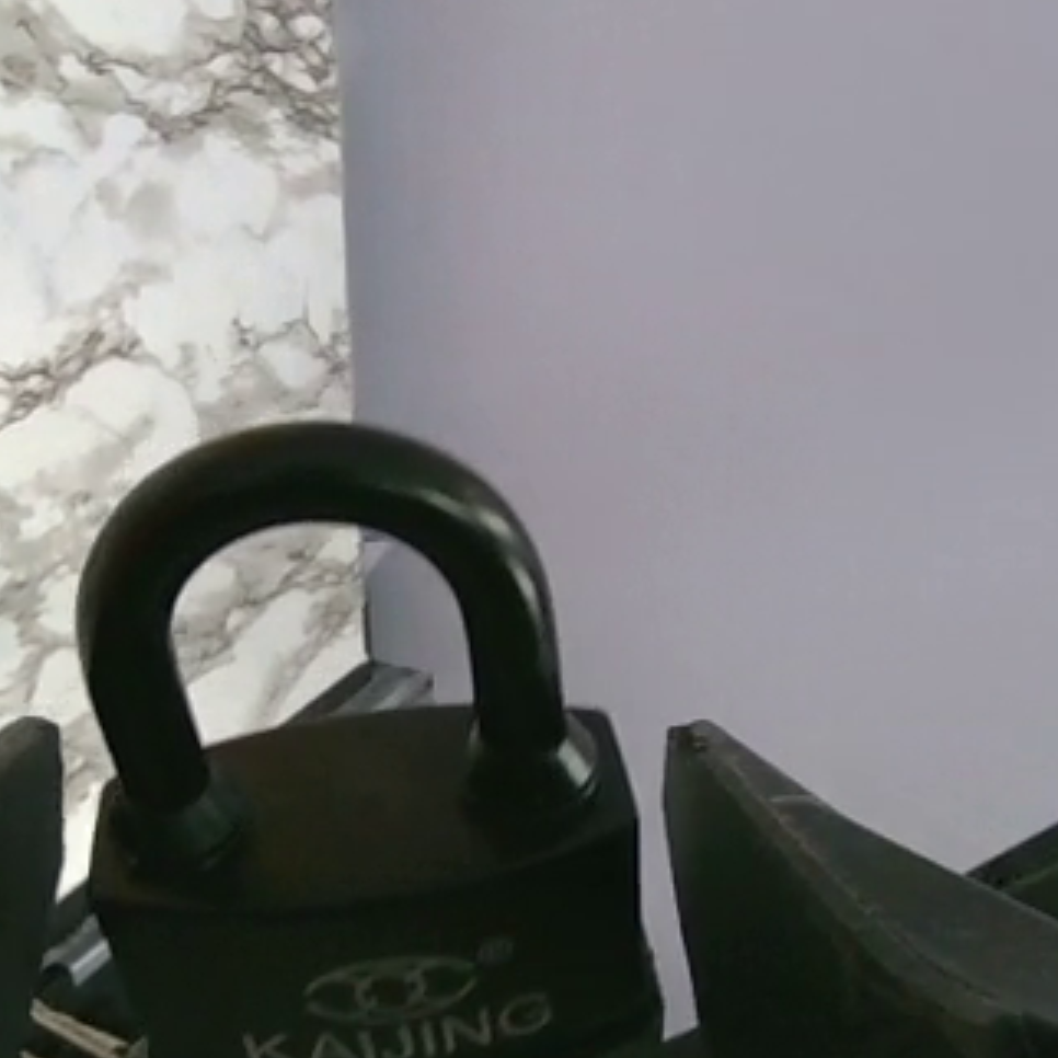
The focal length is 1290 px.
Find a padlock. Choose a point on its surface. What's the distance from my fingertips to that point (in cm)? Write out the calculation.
Where the fingertips would meet: pixel (364, 746), depth ~ 14.9 cm
Padlock: pixel (369, 915), depth ~ 11.8 cm
Forward = object depth - fingertip depth = 11.8 - 14.9 = -3.1 cm
Right of the fingertips ~ 0.2 cm
Down from the fingertips ~ 1.2 cm
Distance = sqrt(forward**2 + right**2 + down**2) = sqrt((-3.1)**2 + 0.2**2 + 1.2**2) = 3.3 cm
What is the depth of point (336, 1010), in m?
0.124
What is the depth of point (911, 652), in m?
0.602
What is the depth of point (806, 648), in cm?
62.8
